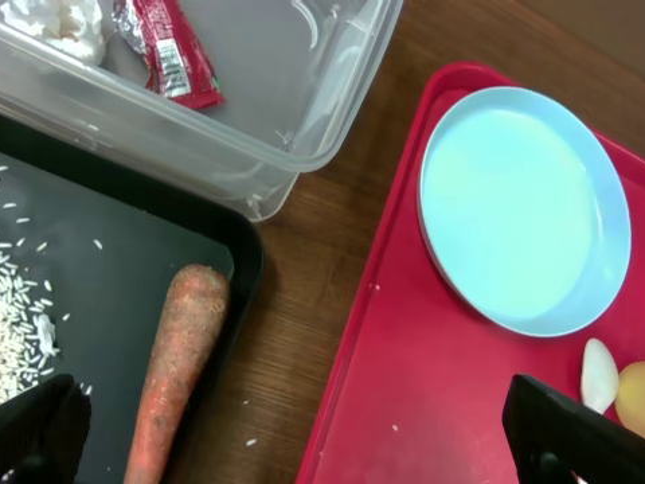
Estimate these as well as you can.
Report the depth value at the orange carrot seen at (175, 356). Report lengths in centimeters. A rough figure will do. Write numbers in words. Twenty-two centimetres
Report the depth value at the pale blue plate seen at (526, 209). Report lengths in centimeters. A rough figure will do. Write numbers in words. Thirty-five centimetres
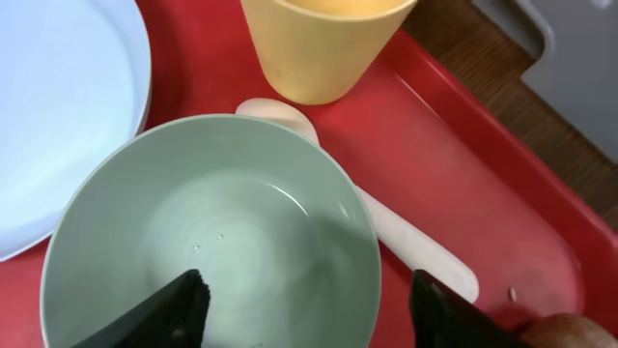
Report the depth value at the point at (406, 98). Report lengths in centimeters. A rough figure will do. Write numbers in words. Nineteen centimetres
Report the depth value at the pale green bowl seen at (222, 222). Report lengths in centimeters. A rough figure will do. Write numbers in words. Sixteen centimetres
